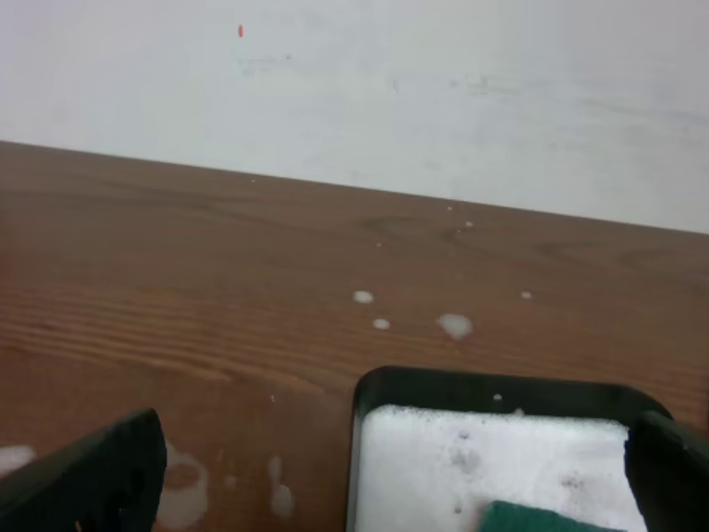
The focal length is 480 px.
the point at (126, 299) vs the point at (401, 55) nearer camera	The point at (126, 299)
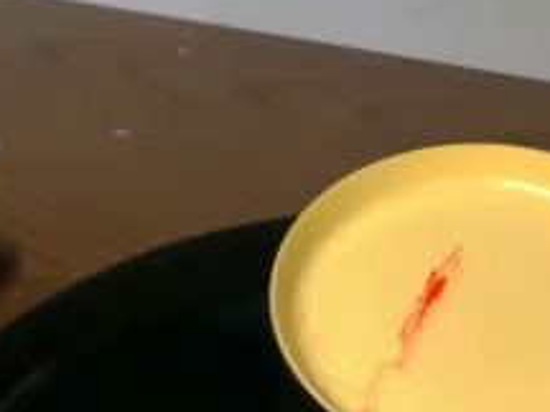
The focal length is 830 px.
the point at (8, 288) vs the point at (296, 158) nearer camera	The point at (8, 288)
